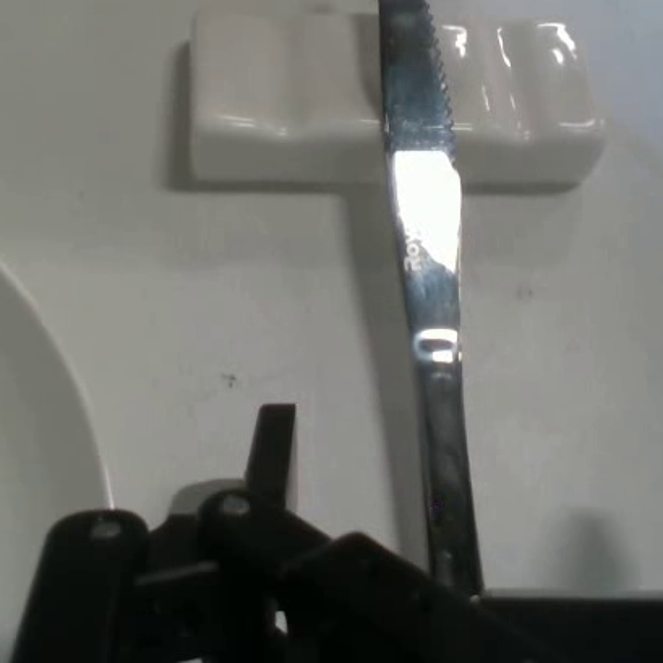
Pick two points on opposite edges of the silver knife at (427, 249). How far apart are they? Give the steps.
Real span: about 1.5 cm
Edge pixels: (399, 253), (458, 246)
Span in the image = sqrt((458 - 399)^2 + (253 - 246)^2) = 59 px
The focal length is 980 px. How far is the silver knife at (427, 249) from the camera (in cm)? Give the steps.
Distance = focal length * real span / span in the image = 980 * 1.5 / 59 = 24.9 cm
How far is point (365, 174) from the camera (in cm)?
24.9
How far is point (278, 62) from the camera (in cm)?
24.0
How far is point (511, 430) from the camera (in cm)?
23.4
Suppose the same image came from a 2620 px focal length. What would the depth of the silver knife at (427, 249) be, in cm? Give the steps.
Distance = focal length * real span / span in the image = 2620 * 1.5 / 59 = 66.6 cm
